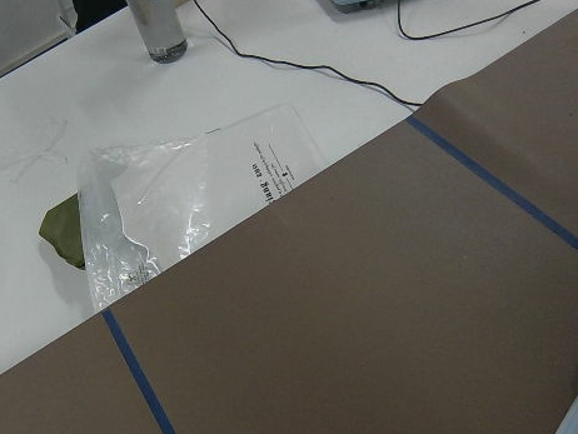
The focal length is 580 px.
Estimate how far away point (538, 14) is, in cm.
85.5
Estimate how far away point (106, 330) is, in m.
0.595
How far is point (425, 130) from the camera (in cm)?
64.2
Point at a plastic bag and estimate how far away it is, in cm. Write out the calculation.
Position in the image: (155, 203)
Opposite edges: (82, 239), (291, 108)
Size in the image = √((291 − 82)² + (239 − 108)²) = 247 px
Actual size ≈ 36.1 cm
Depth = focal length × actual size / size in the image = 580 × 36.1 / 247 = 84.8 cm
